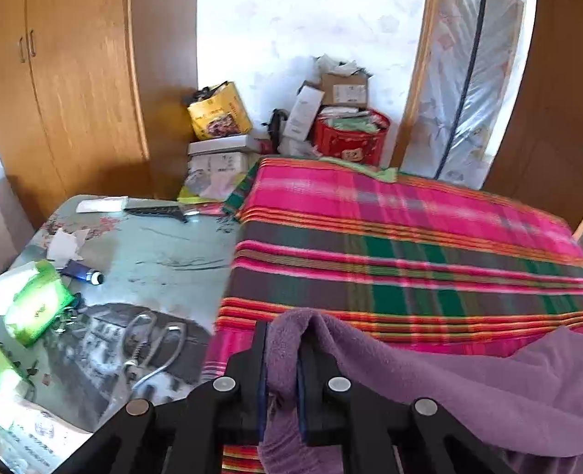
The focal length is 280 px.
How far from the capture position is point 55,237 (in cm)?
43.8

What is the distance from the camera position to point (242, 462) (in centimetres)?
15.3

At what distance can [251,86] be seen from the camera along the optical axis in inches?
44.87

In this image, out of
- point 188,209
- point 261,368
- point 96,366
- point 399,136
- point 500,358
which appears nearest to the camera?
point 261,368

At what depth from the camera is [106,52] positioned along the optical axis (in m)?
0.530

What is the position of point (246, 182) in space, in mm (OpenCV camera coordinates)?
(-79, -96, 486)

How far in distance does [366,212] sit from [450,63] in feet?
4.855

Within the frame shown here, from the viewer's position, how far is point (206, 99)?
102.2 centimetres

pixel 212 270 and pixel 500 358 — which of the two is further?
pixel 212 270

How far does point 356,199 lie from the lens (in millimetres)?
397

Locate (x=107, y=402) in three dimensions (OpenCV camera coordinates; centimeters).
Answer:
(-23.7, 21.0, 25.9)

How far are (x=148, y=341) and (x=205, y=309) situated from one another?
97 mm

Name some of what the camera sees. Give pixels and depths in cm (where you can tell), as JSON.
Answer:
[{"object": "plaid pink-and-green bedcover", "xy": [399, 254], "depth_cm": 32.3}, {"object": "purple fleece garment", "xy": [491, 392]}, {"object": "knife", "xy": [161, 211], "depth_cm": 53.5}, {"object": "table", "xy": [156, 254], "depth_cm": 45.6}, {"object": "blue bottle", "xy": [82, 273], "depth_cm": 39.0}, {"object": "wooden wardrobe", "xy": [69, 70]}]

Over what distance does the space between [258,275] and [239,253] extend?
0.126 ft

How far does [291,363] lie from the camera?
0.091m

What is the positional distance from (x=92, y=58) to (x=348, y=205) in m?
0.807

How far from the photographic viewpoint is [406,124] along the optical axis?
47.74 inches

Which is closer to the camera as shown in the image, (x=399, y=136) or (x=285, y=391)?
(x=285, y=391)
